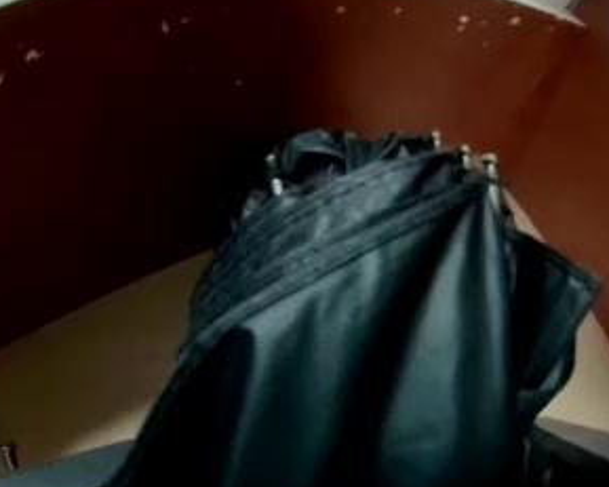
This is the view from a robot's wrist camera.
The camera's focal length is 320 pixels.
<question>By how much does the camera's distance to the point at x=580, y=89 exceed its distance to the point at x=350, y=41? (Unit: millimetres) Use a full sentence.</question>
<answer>The point at x=580, y=89 is more remote from the camera than the point at x=350, y=41 by 21 mm.</answer>
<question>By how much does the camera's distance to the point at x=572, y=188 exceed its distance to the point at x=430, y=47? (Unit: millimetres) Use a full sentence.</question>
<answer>The point at x=572, y=188 is more remote from the camera than the point at x=430, y=47 by 29 mm.</answer>
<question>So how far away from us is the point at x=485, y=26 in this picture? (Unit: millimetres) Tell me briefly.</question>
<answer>The depth of the point at x=485, y=26 is 100 mm.</answer>
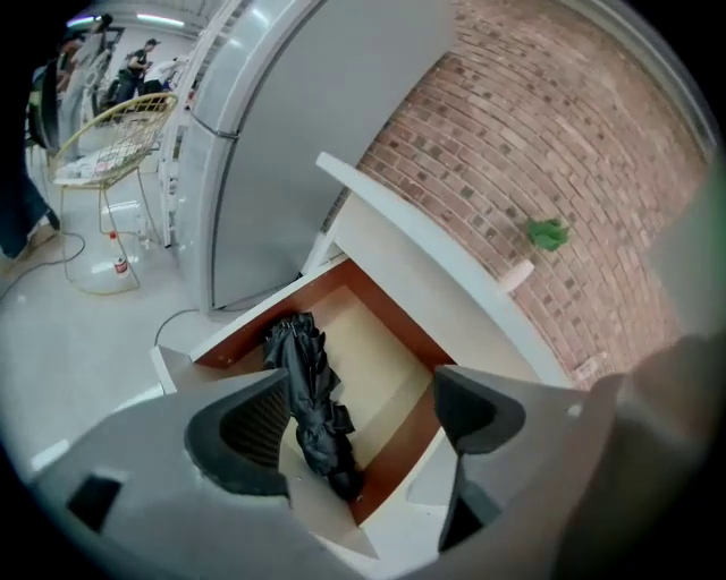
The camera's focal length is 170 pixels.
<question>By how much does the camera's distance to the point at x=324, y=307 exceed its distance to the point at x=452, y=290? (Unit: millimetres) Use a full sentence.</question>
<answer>The point at x=324, y=307 is more remote from the camera than the point at x=452, y=290 by 156 mm.</answer>
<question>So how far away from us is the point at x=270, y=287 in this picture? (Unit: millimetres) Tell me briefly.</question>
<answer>The depth of the point at x=270, y=287 is 852 mm.</answer>
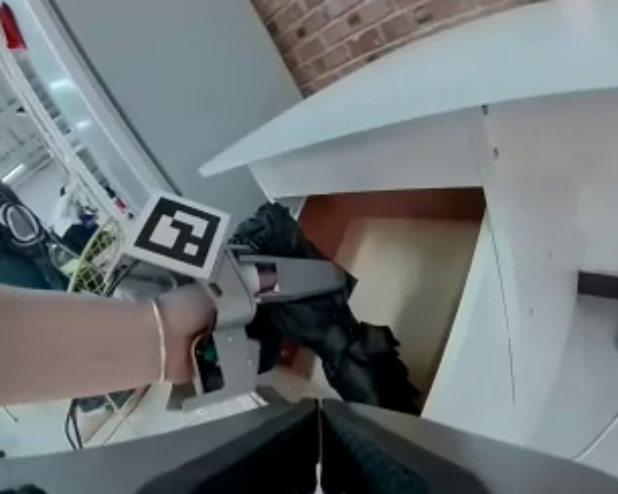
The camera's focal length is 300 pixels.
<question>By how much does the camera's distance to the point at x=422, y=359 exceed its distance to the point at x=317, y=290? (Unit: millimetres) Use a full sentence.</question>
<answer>The point at x=422, y=359 is more remote from the camera than the point at x=317, y=290 by 67 mm.</answer>
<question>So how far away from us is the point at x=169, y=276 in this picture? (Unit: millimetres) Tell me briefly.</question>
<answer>The depth of the point at x=169, y=276 is 227 mm.</answer>
